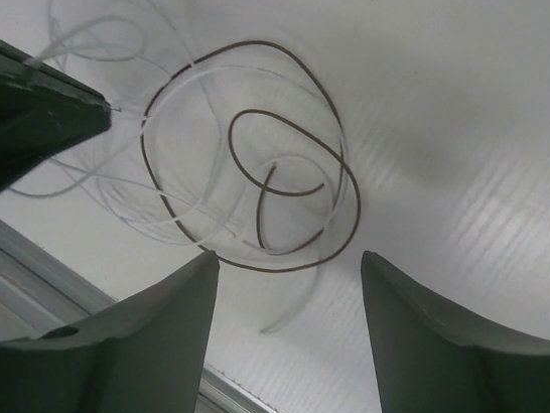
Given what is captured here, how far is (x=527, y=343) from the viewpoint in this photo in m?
0.07

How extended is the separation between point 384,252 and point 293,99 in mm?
88

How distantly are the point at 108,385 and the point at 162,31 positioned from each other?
0.20 meters

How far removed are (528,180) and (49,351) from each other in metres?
0.18

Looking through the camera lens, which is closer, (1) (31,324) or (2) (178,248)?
(2) (178,248)

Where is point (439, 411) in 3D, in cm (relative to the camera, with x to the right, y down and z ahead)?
(3.0, 3.8, 7.0)

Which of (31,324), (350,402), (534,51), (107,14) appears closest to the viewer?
(534,51)

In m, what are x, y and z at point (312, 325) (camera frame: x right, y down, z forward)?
(0.020, 0.063, 0.206)

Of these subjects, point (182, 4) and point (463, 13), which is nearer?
point (463, 13)

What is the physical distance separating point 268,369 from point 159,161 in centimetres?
13.2

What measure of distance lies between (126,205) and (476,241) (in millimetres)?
192

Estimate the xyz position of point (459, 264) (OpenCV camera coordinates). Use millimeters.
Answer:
(86, 27, 178)

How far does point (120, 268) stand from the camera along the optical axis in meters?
0.24

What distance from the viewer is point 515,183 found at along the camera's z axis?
0.551 feet

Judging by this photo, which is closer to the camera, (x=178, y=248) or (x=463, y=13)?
(x=463, y=13)

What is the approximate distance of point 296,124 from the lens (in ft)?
0.65

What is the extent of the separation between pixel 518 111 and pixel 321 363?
0.15 meters

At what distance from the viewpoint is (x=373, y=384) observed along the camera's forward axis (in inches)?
7.80

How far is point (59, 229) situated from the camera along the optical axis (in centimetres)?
25.7

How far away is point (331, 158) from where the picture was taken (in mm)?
194

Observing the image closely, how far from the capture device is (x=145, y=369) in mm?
79

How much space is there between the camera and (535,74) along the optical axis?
0.531 ft

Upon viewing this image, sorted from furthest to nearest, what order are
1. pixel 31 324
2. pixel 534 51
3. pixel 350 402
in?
pixel 31 324 → pixel 350 402 → pixel 534 51
